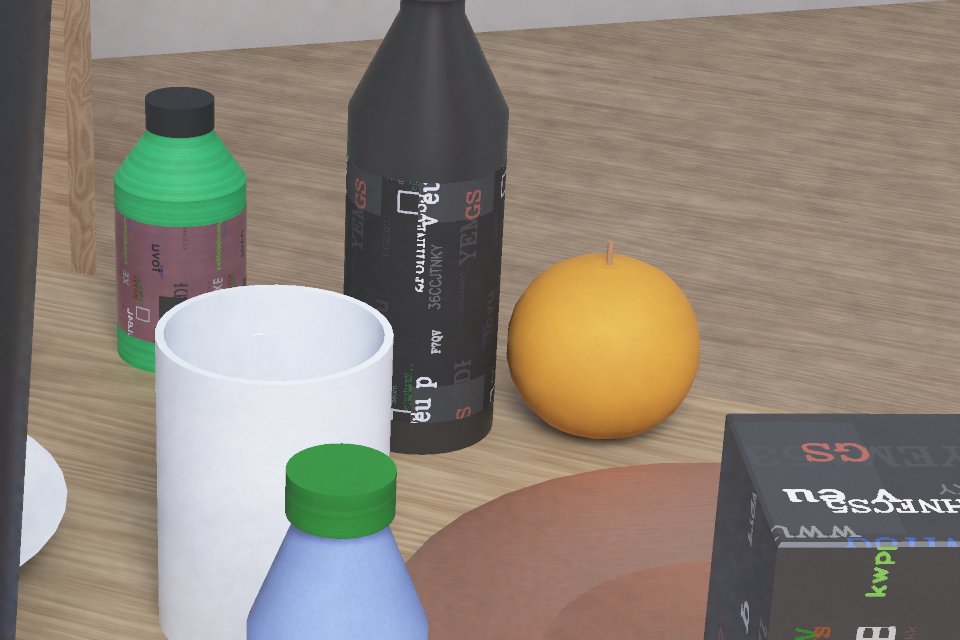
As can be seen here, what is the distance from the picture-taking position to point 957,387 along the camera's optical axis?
289.3 cm

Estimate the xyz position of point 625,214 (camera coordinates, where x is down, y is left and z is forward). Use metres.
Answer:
(-0.152, -0.210, 3.370)

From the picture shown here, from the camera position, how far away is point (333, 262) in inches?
124.49

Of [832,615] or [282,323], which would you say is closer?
[832,615]

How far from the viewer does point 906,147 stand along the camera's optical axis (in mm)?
3684

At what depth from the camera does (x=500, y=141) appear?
940mm

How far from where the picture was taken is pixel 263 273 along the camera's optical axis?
3.117 meters

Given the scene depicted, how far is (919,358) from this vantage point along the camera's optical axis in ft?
9.731

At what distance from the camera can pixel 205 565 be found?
0.810 metres

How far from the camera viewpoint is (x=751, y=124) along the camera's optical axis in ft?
12.304

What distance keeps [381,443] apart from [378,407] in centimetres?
1.6

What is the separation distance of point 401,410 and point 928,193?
8.660ft

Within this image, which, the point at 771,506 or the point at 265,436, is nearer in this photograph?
the point at 771,506

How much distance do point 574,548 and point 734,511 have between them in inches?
15.27

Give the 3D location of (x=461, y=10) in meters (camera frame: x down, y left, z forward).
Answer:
(-0.123, 0.007, 0.926)

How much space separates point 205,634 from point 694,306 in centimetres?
229.6
